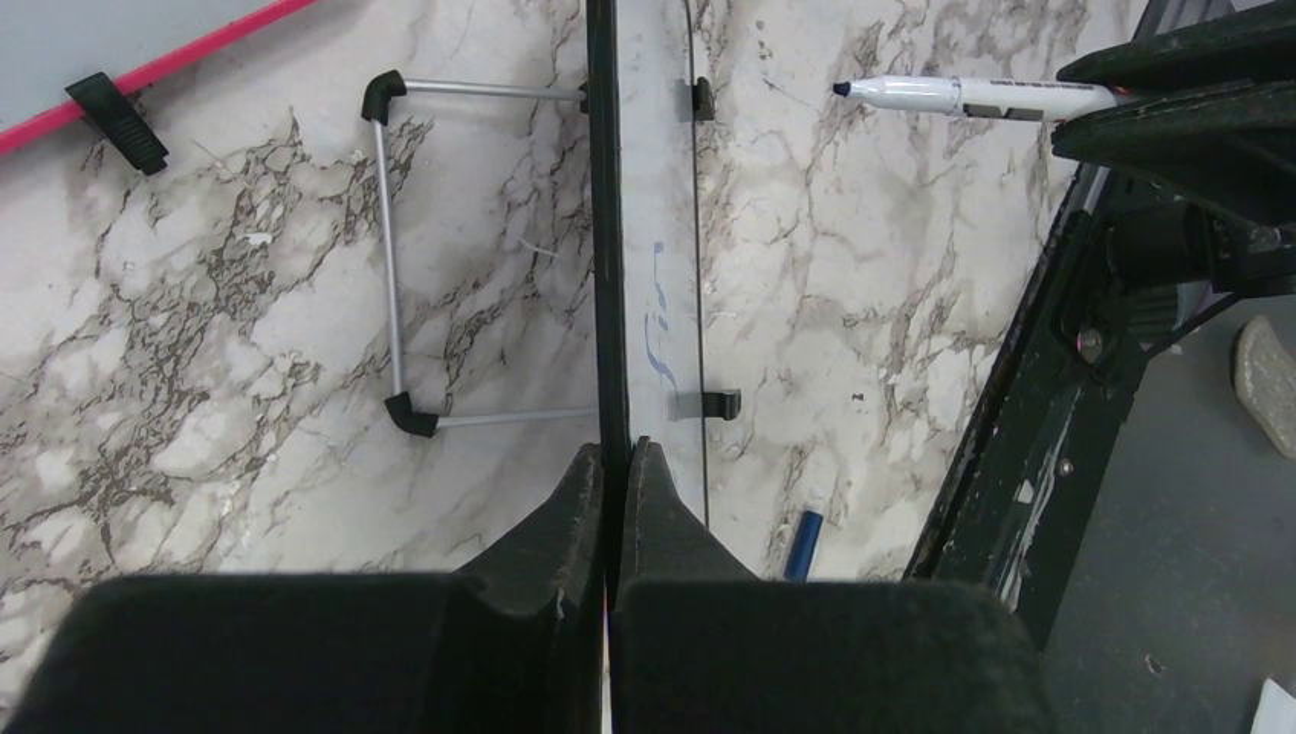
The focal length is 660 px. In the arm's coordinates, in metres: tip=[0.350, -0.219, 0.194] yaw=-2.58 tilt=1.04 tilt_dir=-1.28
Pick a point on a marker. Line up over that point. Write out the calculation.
Marker: pixel (963, 97)
Spot straight below the gripper: (481, 452)
Error right in the picture ≈ 0.084 m
Error up in the picture ≈ 0.092 m
Picture right, in the arm's axes = (cos(yaw), sin(yaw)) = (cos(-2.58), sin(-2.58)) = (-0.846, -0.533)
Picture up, in the arm's axes = (-sin(yaw), cos(yaw)) = (0.533, -0.846)
Move = error right · picture right + error up · picture up = 0.084 · (-0.846, -0.533) + 0.092 · (0.533, -0.846) = (-0.022, -0.123) m
Goal = tip + move = (0.350, -0.219) + (-0.022, -0.123) = (0.328, -0.342) m
Length of the move = √((-0.022)² + (-0.123)²) = 0.125 m
Lined up already (within 0.02 m)? 0.125 ≥ 0.02, so no
